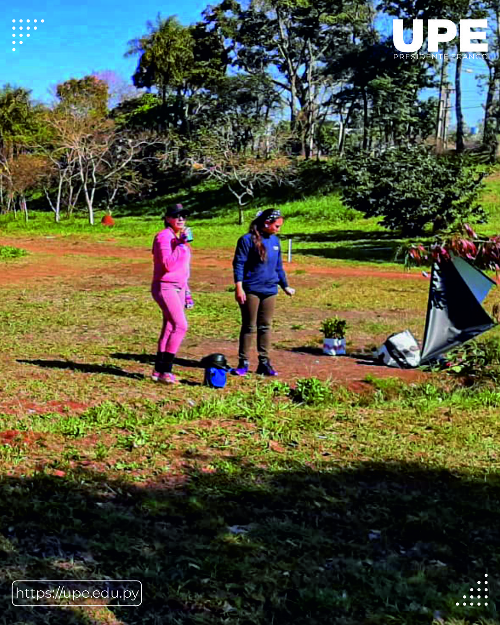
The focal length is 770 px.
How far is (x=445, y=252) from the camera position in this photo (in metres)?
7.54

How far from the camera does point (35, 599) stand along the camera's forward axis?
3.04 m

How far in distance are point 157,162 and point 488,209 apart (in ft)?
88.4

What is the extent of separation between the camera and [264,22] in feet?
163

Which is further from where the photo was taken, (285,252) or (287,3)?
(287,3)

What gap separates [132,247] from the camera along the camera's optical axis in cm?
2680

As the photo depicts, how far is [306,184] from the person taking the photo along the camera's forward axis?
43375 millimetres

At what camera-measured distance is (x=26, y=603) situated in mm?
3000

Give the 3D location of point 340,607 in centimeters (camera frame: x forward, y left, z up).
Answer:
(306, -36, -118)

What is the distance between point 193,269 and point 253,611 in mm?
16429

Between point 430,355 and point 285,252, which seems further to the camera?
point 285,252

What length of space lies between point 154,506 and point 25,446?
1285mm

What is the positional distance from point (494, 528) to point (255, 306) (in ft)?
11.9

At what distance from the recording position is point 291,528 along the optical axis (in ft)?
12.7

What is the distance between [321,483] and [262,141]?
42.5m

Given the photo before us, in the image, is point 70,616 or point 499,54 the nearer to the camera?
point 70,616

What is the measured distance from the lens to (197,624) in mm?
2918

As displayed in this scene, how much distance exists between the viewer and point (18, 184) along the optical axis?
147 ft

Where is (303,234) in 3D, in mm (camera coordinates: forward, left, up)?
(30688, -2159, 3123)

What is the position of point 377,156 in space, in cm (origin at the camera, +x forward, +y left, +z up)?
(2848, -472, 581)

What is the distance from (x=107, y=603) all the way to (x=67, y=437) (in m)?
2.24

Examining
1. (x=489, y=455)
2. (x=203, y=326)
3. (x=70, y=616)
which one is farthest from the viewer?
(x=203, y=326)

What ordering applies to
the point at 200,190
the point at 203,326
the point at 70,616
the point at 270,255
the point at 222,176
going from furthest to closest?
the point at 200,190 → the point at 222,176 → the point at 203,326 → the point at 270,255 → the point at 70,616
